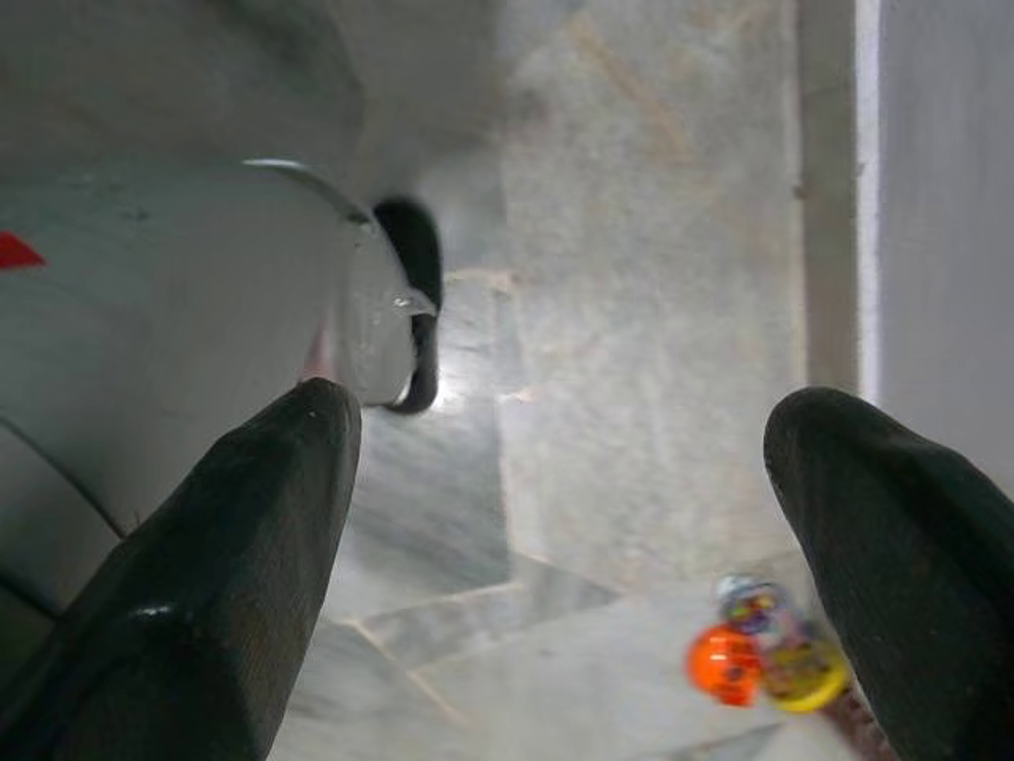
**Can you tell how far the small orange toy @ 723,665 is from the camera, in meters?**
0.697 meters

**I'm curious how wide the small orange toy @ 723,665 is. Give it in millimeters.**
80 millimeters

